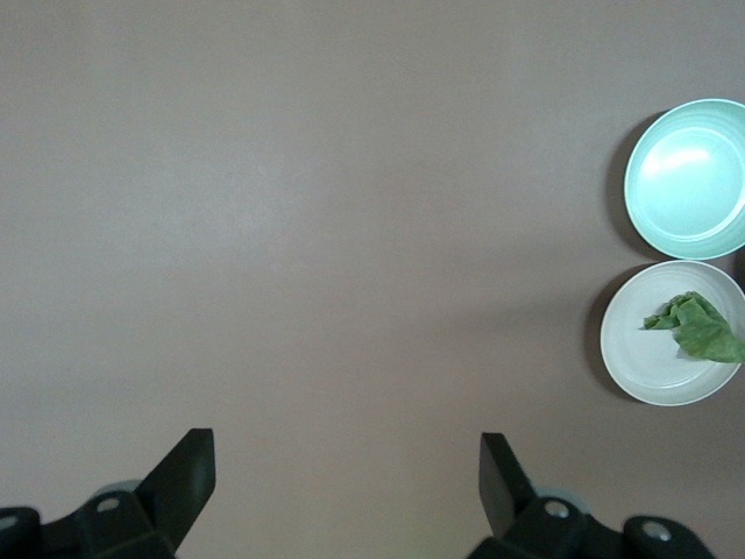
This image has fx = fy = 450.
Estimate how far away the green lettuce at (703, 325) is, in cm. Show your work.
Physical size ~ 6.9 cm
Edge pixels: (686, 353), (714, 308)
Size in the image = sqrt((714 - 686)**2 + (353 - 308)**2) = 53 px
Depth = focal length * physical size / size in the image = 450 * 6.9 / 53 = 58.6 cm
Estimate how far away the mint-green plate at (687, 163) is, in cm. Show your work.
Physical size ~ 19.3 cm
Edge pixels: (685, 104), (685, 259)
Size in the image = 259 - 104 = 155 px
Depth = focal length * physical size / size in the image = 450 * 19.3 / 155 = 56.0 cm
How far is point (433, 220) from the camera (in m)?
0.594
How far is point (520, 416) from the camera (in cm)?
63.4
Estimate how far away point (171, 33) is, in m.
0.564
